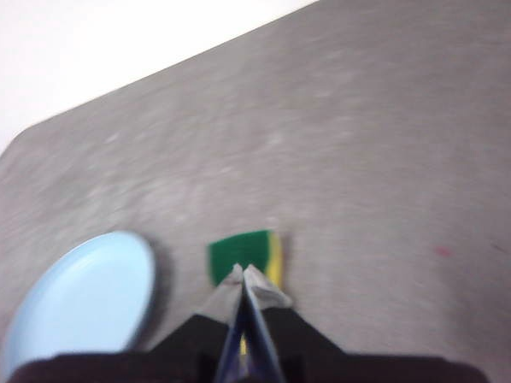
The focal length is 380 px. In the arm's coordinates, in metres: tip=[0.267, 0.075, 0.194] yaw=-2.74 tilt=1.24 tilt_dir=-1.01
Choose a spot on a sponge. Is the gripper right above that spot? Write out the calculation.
Sponge: at (242, 255)
Where the gripper would land: below the picture
Offset right in the picture: about -0.067 m
Offset up in the picture: about 0.142 m
Picture right, in the arm's axes = (cos(yaw), sin(yaw)) = (cos(-2.74), sin(-2.74)) = (-0.920, -0.391)
Picture up, in the arm's axes = (-sin(yaw), cos(yaw)) = (0.391, -0.920)
Move = offset right * picture right + offset up * picture up = -0.067 * (-0.920, -0.391) + 0.142 * (0.391, -0.920) = (0.117, -0.104) m
Target = tip + move = (0.267, 0.075) + (0.117, -0.104) = (0.384, -0.029) m
Distance to move = sqrt(0.117^2 + (-0.104)^2) = 0.157 m
Lined up (within 0.02 m)? 0.157 >= 0.02, so no
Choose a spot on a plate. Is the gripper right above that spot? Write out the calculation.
Plate: at (84, 299)
Where the gripper would land: below the picture
Offset right in the picture: about -0.291 m
Offset up in the picture: about 0.180 m
Picture right, in the arm's axes = (cos(yaw), sin(yaw)) = (cos(-2.74), sin(-2.74)) = (-0.920, -0.391)
Picture up, in the arm's axes = (-sin(yaw), cos(yaw)) = (0.391, -0.920)
Move = offset right * picture right + offset up * picture up = -0.291 * (-0.920, -0.391) + 0.180 * (0.391, -0.920) = (0.338, -0.052) m
Target = tip + move = (0.267, 0.075) + (0.338, -0.052) = (0.605, 0.023) m
Distance to move = sqrt(0.338^2 + (-0.052)^2) = 0.342 m
Lined up (within 0.02 m)? 0.342 >= 0.02, so no
